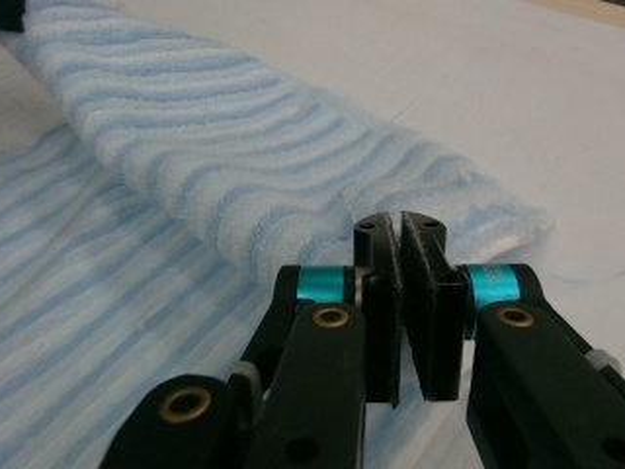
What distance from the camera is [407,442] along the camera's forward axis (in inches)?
5.23

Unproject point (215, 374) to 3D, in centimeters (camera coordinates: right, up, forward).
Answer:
(-3.4, -4.9, 15.3)

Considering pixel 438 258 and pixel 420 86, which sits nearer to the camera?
pixel 438 258

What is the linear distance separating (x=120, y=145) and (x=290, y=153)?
0.245 feet

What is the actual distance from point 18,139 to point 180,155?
13.0 centimetres

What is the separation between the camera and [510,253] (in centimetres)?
17.0

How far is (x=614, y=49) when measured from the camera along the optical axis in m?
0.245

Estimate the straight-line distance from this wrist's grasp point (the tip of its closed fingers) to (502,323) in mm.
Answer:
46

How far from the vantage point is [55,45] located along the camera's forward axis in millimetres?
201

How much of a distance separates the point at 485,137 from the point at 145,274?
0.174 meters

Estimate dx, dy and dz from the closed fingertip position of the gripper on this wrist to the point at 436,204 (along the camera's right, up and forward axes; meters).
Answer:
(0.032, 0.021, 0.058)

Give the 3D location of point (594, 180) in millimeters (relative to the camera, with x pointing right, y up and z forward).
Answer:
(132, 25, 187)

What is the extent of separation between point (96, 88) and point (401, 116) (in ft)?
0.486

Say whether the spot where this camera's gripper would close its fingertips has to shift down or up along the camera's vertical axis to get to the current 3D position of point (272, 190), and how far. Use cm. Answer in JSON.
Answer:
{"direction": "up", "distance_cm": 2.7}

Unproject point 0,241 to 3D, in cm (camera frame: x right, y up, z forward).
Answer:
(-14.2, -0.3, 20.6)

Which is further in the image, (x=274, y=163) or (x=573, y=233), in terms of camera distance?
(x=274, y=163)

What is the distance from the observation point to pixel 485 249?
159 mm

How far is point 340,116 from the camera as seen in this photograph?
0.728 feet

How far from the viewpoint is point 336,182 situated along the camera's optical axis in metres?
0.189

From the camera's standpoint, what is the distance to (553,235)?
172 millimetres

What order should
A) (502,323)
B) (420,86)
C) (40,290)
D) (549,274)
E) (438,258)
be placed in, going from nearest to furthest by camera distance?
(502,323)
(438,258)
(549,274)
(40,290)
(420,86)

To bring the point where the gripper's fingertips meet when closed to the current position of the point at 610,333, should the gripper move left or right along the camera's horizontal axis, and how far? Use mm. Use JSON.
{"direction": "right", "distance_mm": 89}

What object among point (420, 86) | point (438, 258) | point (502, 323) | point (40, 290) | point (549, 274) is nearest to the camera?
point (502, 323)

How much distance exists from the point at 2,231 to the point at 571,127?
284mm

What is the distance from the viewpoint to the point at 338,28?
0.957ft

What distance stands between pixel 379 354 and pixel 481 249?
9.4 centimetres
